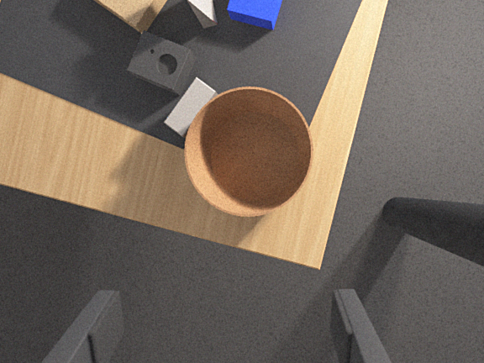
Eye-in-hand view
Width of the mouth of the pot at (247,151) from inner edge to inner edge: 13.0 centimetres
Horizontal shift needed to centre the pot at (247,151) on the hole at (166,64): 14.6 centimetres
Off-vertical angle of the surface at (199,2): 13°
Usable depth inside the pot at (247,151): 6.0 centimetres
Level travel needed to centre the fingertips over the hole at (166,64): 22.5 centimetres
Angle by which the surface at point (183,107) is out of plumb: 90°
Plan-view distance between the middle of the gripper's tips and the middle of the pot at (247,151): 8.3 centimetres
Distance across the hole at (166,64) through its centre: 2.5 centimetres
